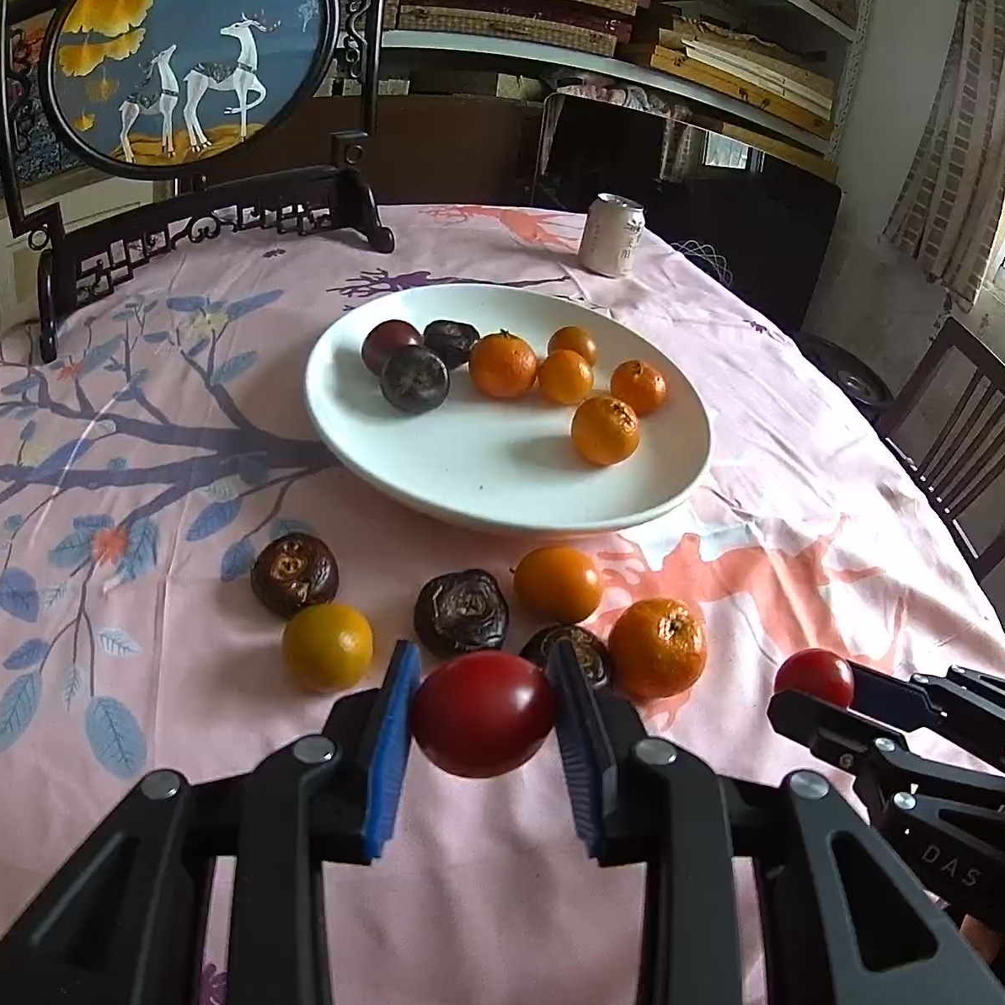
Any idea how wide the red tomato is? No need to be exact.
Answer:
3 centimeters.
